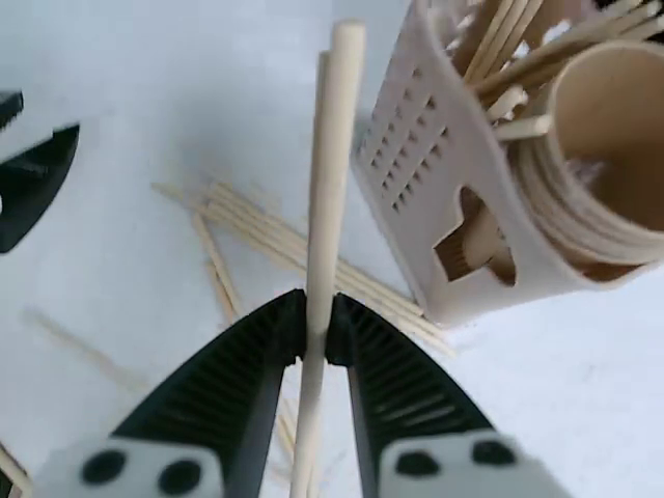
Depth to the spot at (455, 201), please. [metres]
0.222 metres
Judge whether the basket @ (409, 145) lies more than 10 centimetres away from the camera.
yes
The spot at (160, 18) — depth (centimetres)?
33.8 centimetres
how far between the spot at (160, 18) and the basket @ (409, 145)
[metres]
0.221 metres
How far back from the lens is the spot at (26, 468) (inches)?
10.3 inches
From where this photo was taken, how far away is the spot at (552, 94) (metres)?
0.157 metres
